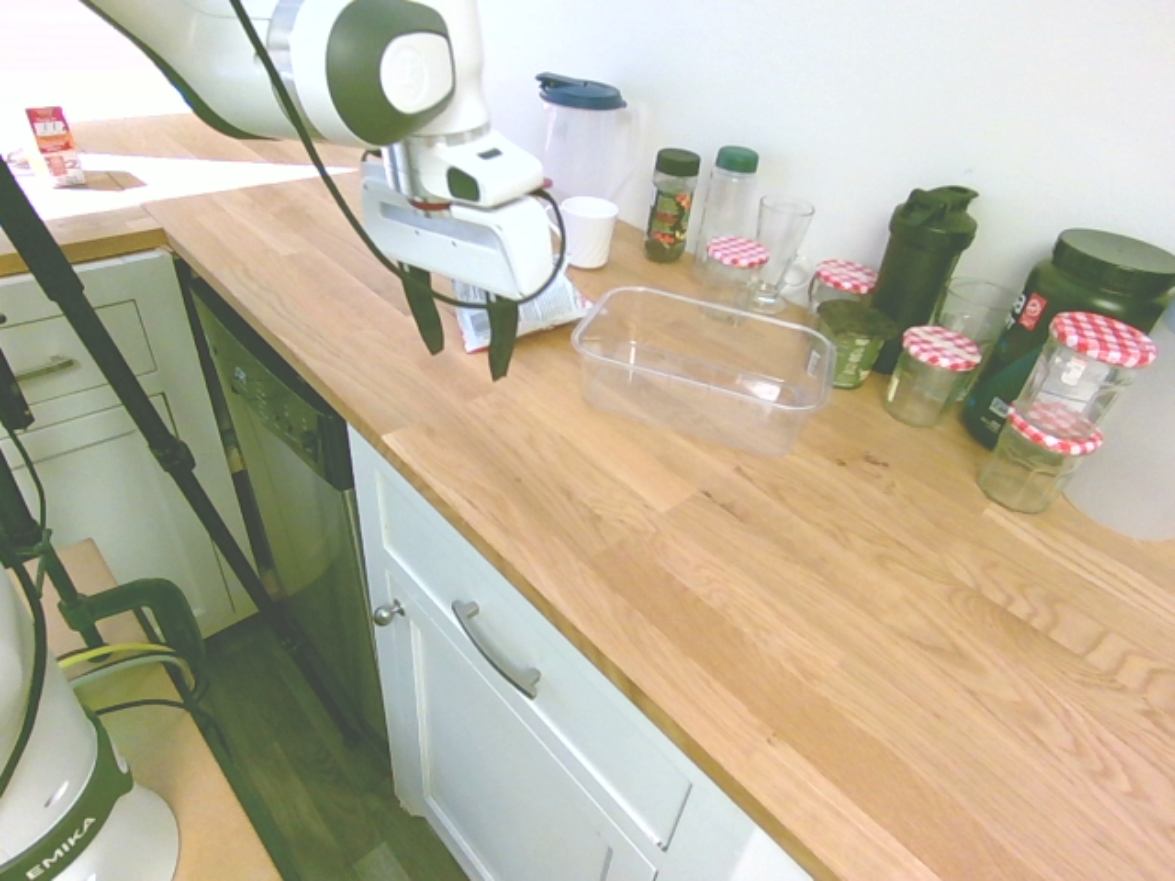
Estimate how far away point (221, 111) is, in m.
0.482
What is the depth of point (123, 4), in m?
0.408
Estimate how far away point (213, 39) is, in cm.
45.2
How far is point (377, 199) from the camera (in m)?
0.634
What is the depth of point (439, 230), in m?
0.603
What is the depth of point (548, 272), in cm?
58.9
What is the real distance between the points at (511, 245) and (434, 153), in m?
0.087
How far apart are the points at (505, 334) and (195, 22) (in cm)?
30.9
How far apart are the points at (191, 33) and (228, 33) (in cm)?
2.3
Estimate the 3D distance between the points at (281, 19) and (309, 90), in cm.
4.2
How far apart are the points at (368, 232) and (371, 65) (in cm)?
24.7
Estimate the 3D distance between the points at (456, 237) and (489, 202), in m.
0.070
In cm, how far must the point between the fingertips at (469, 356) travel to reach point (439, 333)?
4.2
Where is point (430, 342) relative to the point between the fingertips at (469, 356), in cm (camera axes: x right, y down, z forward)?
-3.9, -1.5, 0.7
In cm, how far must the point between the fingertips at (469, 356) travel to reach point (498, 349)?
6.1
